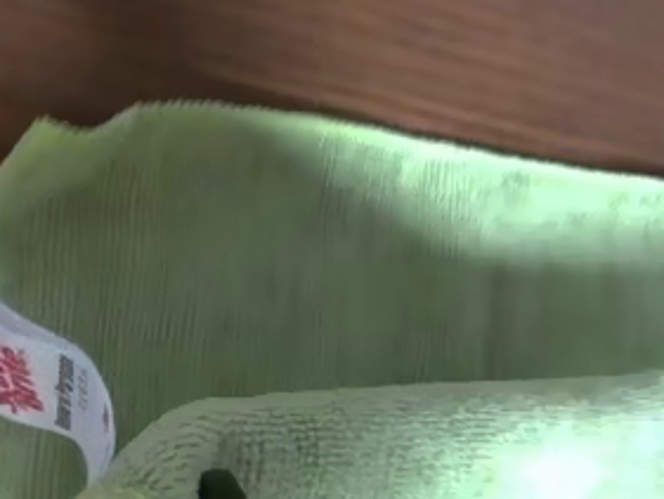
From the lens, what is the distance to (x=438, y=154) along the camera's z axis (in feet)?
0.79

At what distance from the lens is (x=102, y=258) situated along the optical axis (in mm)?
186

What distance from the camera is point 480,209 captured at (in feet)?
0.81

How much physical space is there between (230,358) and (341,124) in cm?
7.3

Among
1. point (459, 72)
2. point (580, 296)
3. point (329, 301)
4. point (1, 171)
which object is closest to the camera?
point (1, 171)

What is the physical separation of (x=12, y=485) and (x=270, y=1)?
0.471ft

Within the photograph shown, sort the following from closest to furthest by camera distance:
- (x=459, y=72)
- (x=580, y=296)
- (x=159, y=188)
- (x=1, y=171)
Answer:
(x=1, y=171) → (x=159, y=188) → (x=459, y=72) → (x=580, y=296)

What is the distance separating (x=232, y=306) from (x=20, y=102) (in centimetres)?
7.6

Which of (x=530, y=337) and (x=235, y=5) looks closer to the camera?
(x=235, y=5)

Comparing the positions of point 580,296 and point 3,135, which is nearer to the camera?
point 3,135

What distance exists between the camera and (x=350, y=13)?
0.742 ft

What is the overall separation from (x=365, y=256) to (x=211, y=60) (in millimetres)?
70

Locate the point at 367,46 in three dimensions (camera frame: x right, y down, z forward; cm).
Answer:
(0.9, -5.9, 22.9)

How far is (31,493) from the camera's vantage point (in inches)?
6.76

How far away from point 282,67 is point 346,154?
30 mm

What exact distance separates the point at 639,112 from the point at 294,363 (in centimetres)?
15.6

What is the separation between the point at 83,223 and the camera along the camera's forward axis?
7.22 inches

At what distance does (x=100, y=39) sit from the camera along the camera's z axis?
0.19 meters

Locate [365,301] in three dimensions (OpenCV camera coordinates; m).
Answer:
(0.008, 0.015, 0.225)

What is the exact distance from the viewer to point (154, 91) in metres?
0.19

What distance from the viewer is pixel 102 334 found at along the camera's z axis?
7.28 inches

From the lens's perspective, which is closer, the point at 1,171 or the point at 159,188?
the point at 1,171

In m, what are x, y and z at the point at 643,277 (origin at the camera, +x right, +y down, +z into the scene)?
(0.101, 0.009, 0.281)
